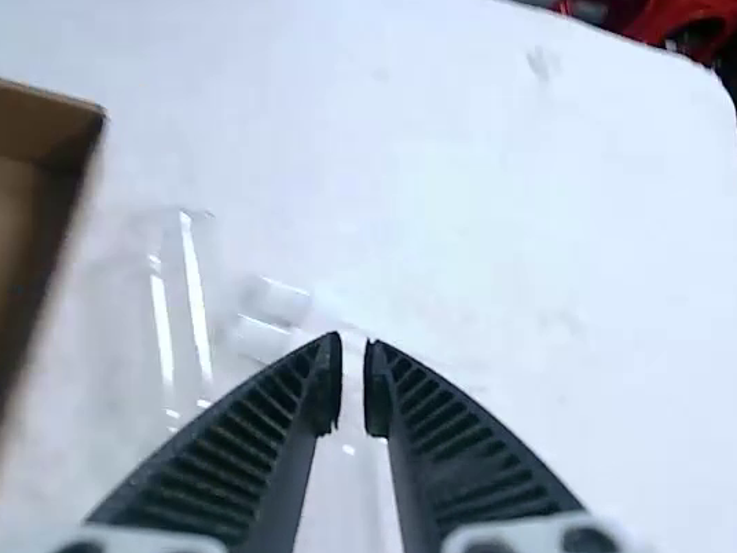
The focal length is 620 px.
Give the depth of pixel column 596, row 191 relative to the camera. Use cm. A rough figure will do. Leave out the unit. 40
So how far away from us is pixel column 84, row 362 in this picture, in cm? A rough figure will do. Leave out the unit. 27
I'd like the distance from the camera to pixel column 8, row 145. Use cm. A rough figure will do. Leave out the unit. 27
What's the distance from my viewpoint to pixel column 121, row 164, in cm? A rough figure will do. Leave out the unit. 31
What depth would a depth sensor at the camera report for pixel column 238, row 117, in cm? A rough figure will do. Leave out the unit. 34
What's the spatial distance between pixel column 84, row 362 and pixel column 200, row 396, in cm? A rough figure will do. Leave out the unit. 5
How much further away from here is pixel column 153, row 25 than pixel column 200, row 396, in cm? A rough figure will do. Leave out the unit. 7
